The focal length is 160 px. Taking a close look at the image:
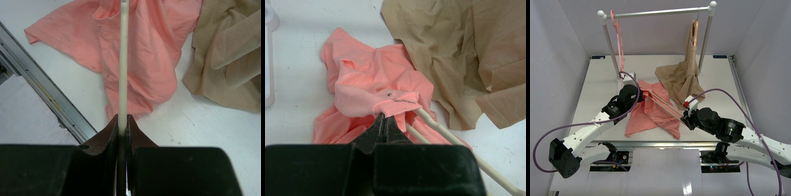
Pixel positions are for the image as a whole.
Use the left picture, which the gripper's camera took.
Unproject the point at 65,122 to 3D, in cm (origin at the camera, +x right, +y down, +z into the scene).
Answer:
(-13.9, 4.7, 34.0)

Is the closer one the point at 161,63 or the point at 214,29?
the point at 161,63

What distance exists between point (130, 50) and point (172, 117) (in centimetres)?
16.0

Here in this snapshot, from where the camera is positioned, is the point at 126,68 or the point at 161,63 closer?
the point at 126,68

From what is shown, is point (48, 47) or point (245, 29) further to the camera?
point (48, 47)

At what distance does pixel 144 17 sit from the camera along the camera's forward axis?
256mm

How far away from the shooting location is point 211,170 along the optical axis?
30 mm

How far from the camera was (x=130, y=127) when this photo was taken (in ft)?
0.34

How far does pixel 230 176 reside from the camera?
0.03 meters

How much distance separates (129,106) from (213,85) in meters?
0.18

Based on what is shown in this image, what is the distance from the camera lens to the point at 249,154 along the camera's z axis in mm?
317

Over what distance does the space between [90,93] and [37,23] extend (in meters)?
0.20

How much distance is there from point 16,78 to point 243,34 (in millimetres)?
426

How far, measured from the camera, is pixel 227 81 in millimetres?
248

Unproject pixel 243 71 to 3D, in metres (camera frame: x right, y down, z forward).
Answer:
(0.155, -0.040, 0.217)

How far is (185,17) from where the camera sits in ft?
1.01

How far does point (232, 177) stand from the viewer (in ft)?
0.10
